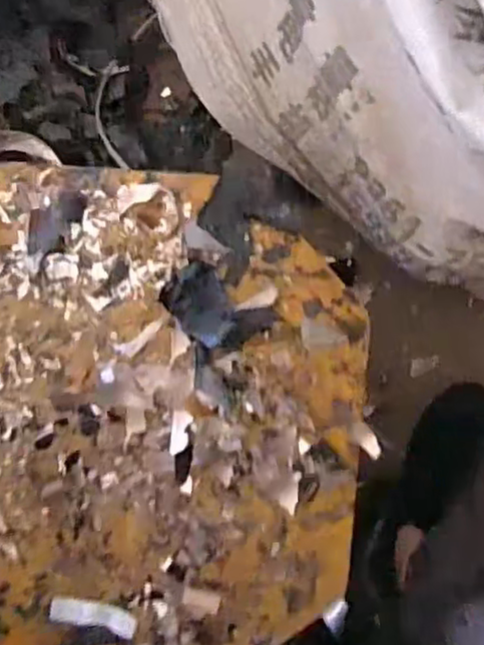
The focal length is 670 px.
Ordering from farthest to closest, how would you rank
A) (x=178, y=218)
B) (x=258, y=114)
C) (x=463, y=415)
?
(x=463, y=415)
(x=258, y=114)
(x=178, y=218)

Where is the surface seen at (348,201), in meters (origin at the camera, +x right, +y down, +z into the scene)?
(0.083, -0.096, 0.521)

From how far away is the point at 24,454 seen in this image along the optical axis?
1.571ft

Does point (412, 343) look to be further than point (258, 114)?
Yes

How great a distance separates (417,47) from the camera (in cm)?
34.2

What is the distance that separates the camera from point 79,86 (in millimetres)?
681

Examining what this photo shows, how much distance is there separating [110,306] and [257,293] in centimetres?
10.1

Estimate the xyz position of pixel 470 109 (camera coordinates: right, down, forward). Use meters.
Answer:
(0.119, -0.112, 0.344)

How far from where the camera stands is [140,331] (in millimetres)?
457

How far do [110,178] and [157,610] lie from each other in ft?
1.000

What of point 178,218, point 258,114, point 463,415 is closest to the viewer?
point 178,218

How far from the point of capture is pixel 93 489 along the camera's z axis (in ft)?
1.568

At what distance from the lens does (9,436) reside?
47.9cm

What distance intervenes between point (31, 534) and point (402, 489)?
40.8 centimetres

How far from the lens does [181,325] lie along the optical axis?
0.449 metres

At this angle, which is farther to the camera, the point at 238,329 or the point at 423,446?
the point at 423,446

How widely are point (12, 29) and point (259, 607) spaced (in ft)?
1.949

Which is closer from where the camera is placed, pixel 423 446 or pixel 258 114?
pixel 258 114

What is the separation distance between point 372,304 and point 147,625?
39.2cm

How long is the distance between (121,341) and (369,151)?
0.715 feet

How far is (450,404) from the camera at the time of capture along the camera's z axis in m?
0.718

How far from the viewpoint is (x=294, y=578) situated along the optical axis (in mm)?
475

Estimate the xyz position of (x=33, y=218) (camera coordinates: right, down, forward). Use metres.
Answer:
(-0.143, -0.072, 0.455)
